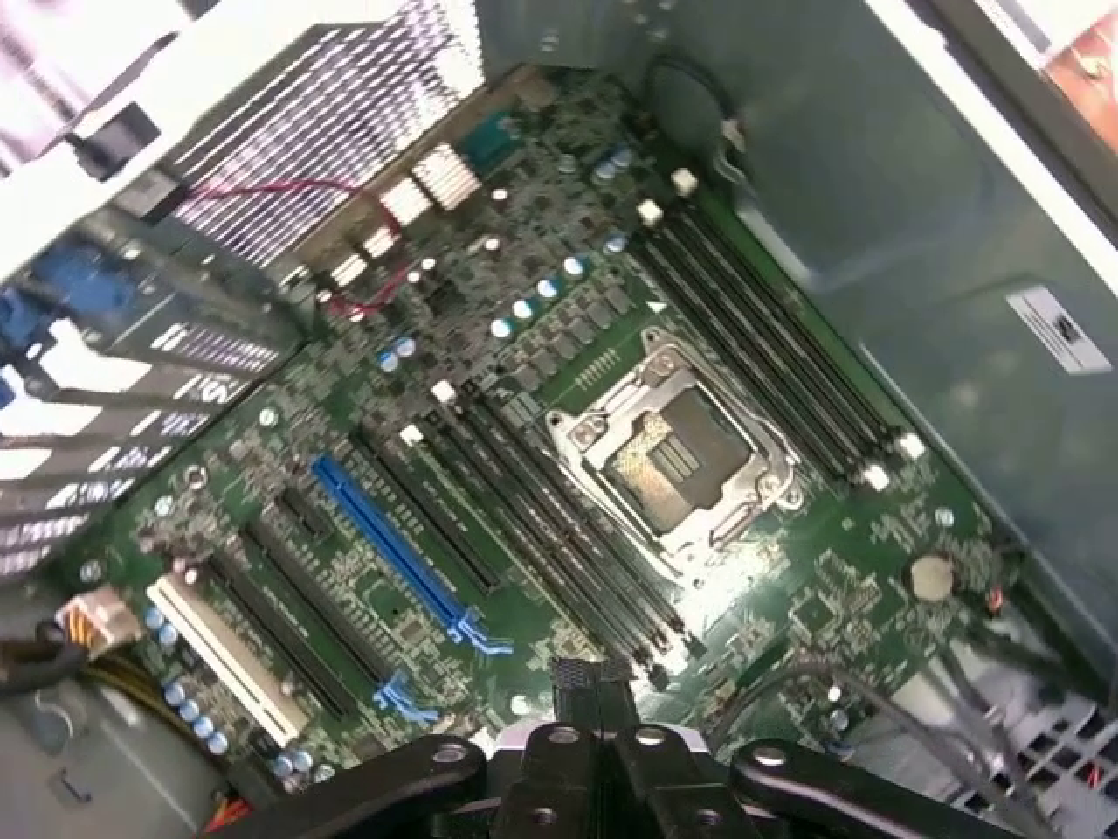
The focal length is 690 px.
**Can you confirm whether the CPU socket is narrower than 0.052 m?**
No

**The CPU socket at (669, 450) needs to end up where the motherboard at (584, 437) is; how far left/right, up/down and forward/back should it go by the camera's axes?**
Left: 0.038 m, up: 0.006 m and back: 0.006 m

